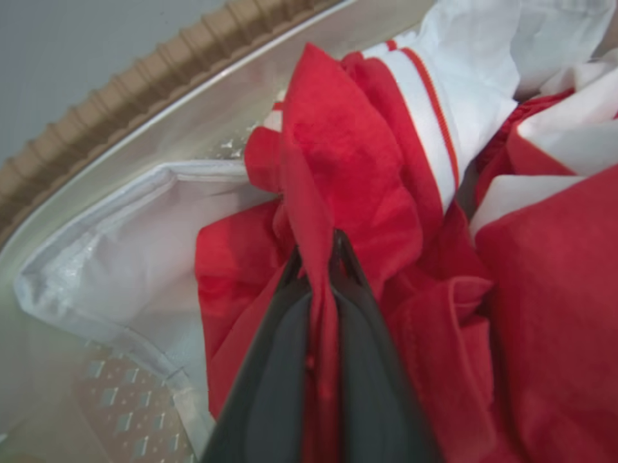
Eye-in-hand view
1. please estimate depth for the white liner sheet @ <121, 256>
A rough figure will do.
12 cm
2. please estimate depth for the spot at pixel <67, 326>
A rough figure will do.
12 cm
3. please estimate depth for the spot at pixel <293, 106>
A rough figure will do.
9 cm
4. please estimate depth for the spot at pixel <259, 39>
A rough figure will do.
9 cm
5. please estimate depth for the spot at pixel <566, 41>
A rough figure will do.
12 cm
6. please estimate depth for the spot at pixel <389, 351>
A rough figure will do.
7 cm
